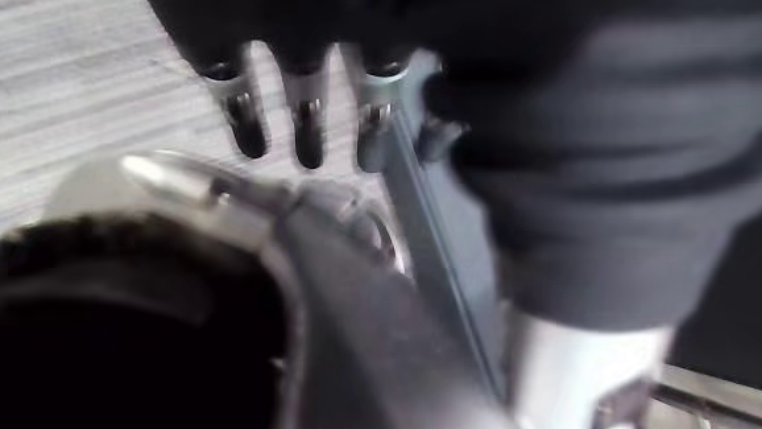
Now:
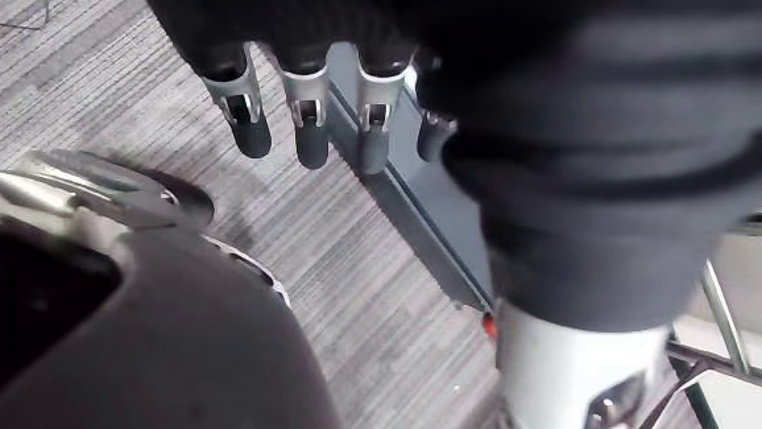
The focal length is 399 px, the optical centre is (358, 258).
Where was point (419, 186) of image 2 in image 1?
[472, 296]
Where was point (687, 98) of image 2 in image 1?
on the gripper
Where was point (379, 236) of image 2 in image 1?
hidden
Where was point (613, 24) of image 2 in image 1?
on the gripper
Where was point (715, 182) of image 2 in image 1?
on the gripper
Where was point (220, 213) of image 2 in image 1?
hidden
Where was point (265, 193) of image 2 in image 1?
hidden
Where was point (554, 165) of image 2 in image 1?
on the gripper
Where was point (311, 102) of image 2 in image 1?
on the gripper
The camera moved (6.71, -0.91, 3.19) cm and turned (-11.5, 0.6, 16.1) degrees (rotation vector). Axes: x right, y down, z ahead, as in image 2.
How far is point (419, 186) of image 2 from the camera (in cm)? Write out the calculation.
Match in image 1: (472, 296)
Lens distortion: small
Without the rotation = (472, 296) rotated by (11.5, -0.6, -16.1) degrees = (463, 184)
Shift in x = 463 - 419 = 44 px
Pixels from centre = 463 - 358 = 105 px
Depth = (focal length * move right - pixels from centre * move ahead) / shift = (399 * 6.71 - 105 * 3.19) / 44 = (2677.29 - 334.95) / 44 = 2342.34 / 44 = 53.2 cm
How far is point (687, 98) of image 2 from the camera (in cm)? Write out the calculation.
Match in image 1: it moves with the camera, so can't triangulate
Depth by eye ≈ 5.0 cm
